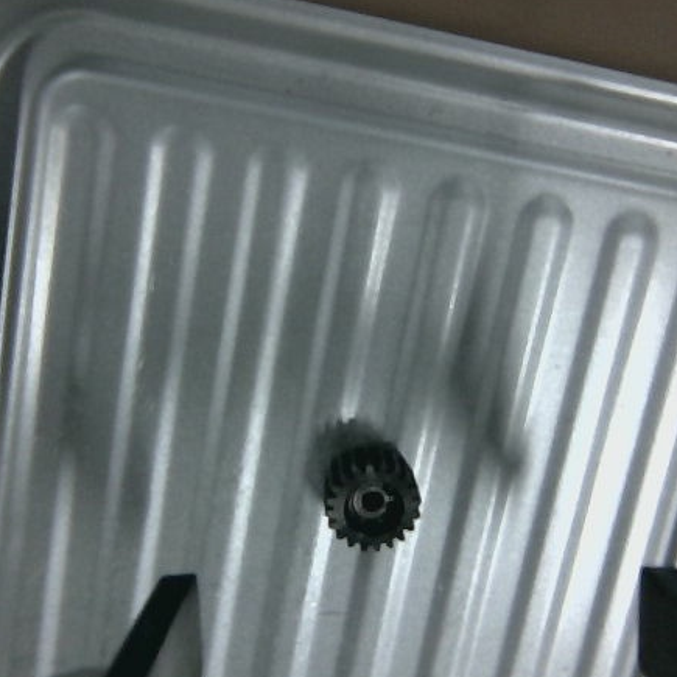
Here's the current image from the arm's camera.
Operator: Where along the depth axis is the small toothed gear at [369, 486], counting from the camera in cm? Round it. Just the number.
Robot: 16
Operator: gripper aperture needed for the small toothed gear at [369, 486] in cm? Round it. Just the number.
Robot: 2
